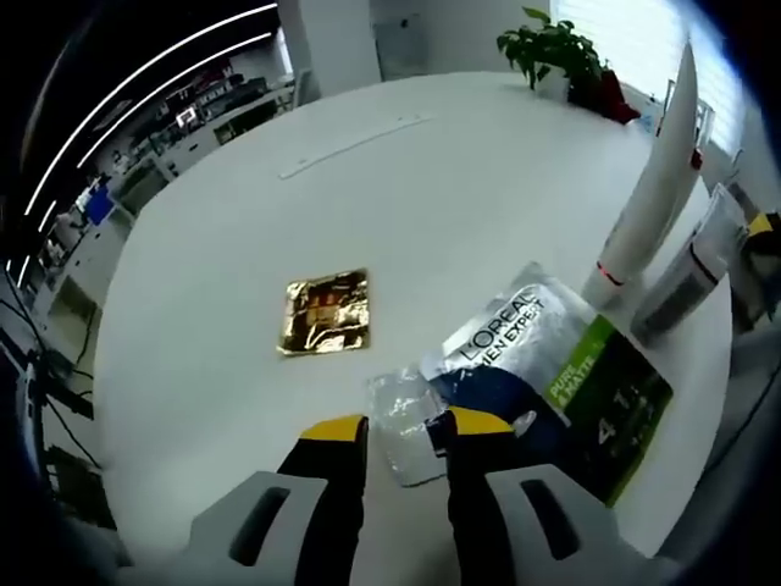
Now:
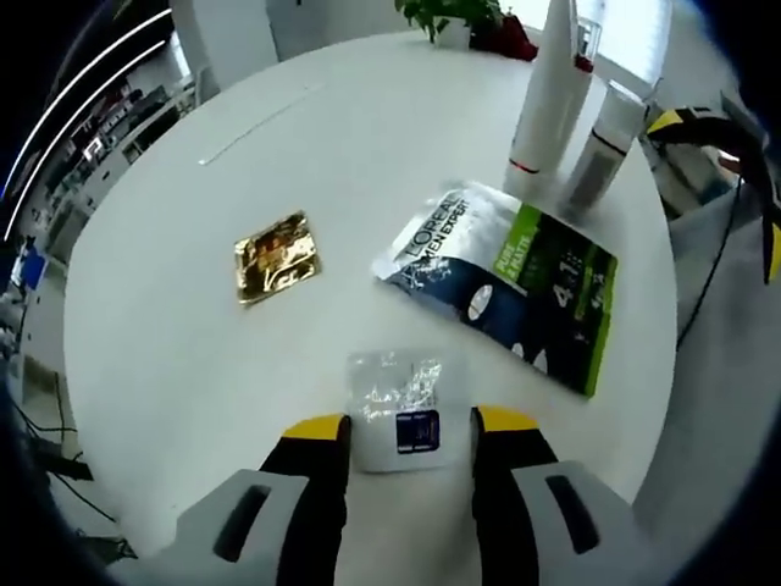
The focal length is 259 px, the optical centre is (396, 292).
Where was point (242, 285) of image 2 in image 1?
[286, 331]
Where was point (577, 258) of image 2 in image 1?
[635, 388]
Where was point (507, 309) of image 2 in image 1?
[545, 439]
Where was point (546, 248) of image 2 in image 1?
[605, 375]
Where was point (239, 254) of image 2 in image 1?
[291, 296]
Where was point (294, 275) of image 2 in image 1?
[340, 342]
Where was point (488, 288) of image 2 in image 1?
[533, 414]
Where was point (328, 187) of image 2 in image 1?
[399, 248]
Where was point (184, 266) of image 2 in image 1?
[236, 286]
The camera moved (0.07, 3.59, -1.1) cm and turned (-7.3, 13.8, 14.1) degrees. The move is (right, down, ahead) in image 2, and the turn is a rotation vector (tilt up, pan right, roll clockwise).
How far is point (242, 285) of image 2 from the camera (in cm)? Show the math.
Match in image 1: (286, 331)
Lens distortion: too large to triangulate
Depth by eye ≈ 16.3 cm
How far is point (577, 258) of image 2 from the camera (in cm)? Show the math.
Match in image 1: (635, 388)
Lens distortion: too large to triangulate
Depth by eye ≈ 15.6 cm
